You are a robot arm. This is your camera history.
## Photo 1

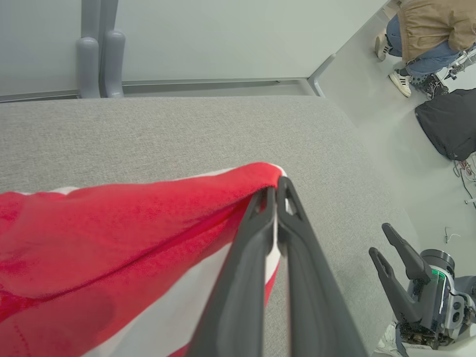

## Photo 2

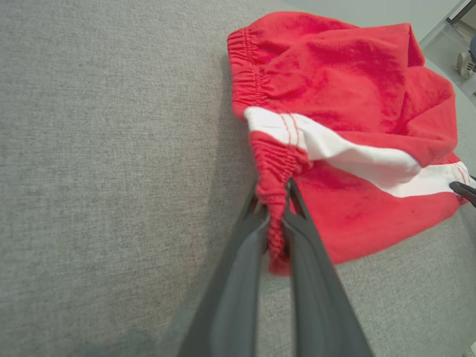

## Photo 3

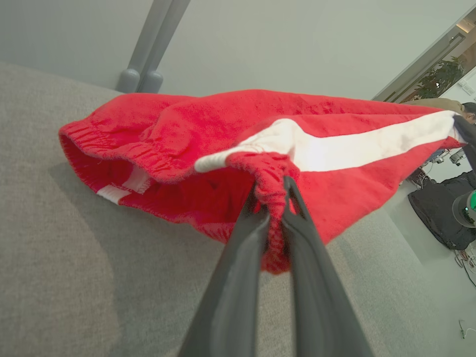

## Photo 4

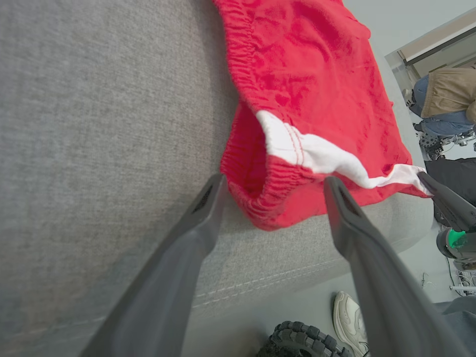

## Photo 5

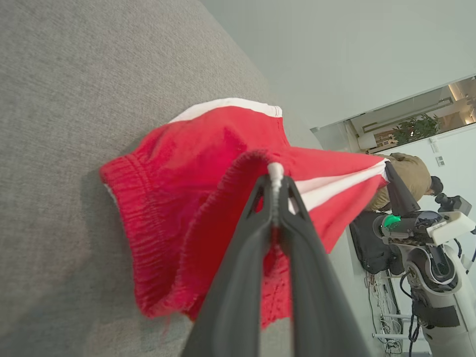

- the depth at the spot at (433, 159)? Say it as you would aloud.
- two hundred fifty-nine centimetres
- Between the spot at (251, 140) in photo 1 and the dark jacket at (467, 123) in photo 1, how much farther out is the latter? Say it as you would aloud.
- one hundred three centimetres
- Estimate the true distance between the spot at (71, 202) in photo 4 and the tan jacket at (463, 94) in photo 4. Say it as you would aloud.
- two hundred twenty centimetres
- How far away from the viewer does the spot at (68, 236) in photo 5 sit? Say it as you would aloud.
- twelve centimetres
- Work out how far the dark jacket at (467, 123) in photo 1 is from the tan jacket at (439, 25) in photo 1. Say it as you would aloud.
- sixty-eight centimetres
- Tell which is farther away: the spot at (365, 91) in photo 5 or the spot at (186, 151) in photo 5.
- the spot at (365, 91) in photo 5
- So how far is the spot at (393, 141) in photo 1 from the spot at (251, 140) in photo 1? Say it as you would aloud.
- one hundred fifty centimetres
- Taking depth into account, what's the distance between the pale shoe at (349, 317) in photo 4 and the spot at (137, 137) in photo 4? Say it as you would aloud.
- seventy-one centimetres
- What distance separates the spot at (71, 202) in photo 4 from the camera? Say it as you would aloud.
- nine centimetres
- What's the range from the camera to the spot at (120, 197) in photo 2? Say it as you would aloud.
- twelve centimetres
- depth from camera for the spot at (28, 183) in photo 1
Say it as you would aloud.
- twenty-three centimetres
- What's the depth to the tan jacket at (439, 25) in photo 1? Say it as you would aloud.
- one hundred thirty-three centimetres
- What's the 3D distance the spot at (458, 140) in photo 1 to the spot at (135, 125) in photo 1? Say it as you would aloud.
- two hundred six centimetres
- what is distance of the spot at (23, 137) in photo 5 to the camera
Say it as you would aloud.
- eleven centimetres
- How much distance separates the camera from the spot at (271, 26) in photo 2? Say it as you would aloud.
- eighteen centimetres
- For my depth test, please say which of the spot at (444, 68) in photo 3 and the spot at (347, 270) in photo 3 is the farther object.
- the spot at (444, 68) in photo 3
